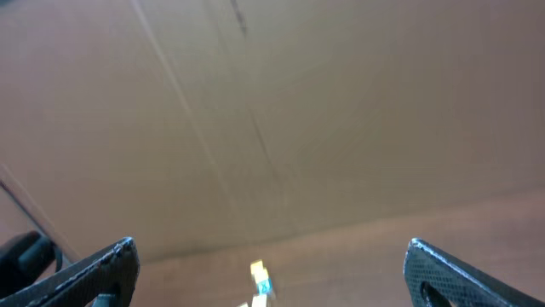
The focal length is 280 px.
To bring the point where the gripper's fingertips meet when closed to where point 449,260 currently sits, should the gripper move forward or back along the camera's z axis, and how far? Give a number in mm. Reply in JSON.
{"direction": "back", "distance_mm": 20}

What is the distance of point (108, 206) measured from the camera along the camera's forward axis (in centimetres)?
82.0

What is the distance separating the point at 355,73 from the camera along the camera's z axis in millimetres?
557

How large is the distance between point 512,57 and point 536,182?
0.291m

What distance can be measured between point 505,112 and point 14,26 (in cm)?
107.5

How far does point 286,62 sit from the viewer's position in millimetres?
567

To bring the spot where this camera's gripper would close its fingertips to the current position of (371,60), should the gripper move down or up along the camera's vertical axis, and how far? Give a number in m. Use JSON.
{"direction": "up", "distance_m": 0.215}

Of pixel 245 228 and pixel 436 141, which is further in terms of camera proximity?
pixel 245 228

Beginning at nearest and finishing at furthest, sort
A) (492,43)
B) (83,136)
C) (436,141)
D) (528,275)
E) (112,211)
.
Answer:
(528,275)
(492,43)
(436,141)
(83,136)
(112,211)

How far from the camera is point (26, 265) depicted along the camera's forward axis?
41.6 cm

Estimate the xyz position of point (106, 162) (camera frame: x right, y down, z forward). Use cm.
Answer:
(-44.4, 2.7, 74.8)

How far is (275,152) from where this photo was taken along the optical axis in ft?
2.154

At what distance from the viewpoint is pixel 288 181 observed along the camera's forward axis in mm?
686

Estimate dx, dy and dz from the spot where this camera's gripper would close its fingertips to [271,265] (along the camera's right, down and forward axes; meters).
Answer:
(0.003, 0.249, 0.598)

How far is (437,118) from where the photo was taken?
0.571 m

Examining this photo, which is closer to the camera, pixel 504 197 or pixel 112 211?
pixel 504 197

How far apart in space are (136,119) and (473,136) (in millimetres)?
764

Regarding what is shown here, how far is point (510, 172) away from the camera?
0.599m

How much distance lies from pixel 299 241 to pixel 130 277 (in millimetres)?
681

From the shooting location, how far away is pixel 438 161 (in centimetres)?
61.0

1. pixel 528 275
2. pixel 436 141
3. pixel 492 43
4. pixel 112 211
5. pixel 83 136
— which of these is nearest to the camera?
pixel 528 275

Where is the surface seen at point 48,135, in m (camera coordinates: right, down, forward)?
(-0.601, -0.047, 0.740)

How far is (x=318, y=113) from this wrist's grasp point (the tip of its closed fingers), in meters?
0.533

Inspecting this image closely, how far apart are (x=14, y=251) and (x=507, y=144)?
35.93 inches

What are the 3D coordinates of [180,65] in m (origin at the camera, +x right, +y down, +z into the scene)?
(-0.194, -0.190, 0.600)

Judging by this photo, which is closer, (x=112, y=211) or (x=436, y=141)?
(x=436, y=141)

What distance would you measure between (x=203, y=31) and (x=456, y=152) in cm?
59.4
